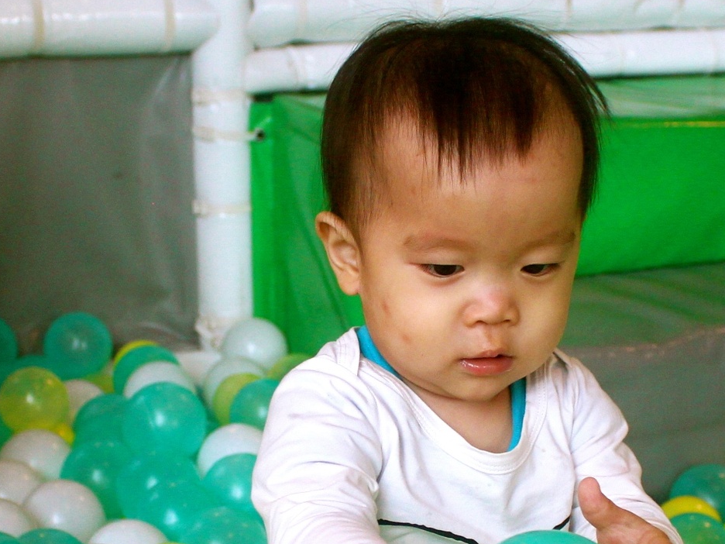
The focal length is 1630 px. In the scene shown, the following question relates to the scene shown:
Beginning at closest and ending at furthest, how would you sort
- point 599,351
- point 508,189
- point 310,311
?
point 508,189, point 599,351, point 310,311

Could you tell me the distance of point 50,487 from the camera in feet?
6.09

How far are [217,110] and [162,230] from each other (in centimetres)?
22

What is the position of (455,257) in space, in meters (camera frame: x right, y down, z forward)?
(0.06, -0.01, 1.12)

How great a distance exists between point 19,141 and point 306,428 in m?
1.33

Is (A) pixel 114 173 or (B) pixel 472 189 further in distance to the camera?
(A) pixel 114 173

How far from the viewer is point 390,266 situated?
3.76 feet

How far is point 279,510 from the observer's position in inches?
45.4

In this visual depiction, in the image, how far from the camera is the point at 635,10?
2.68m

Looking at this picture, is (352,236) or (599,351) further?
(599,351)

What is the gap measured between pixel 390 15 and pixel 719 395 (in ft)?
2.56

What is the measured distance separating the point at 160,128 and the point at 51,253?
25cm

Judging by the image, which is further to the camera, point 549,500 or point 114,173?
point 114,173

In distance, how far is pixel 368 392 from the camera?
4.01 ft

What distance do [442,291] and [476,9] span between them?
141cm

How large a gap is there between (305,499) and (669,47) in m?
1.75

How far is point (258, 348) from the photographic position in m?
2.34

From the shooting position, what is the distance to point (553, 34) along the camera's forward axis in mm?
2594

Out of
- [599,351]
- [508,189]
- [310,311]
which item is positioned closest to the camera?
[508,189]

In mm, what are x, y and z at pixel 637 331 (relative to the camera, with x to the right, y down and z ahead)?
(341, 74, 2023)

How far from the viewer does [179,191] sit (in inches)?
98.3

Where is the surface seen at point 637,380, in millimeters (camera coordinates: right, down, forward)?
(334, 133, 1978)

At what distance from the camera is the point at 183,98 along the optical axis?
2.45 metres
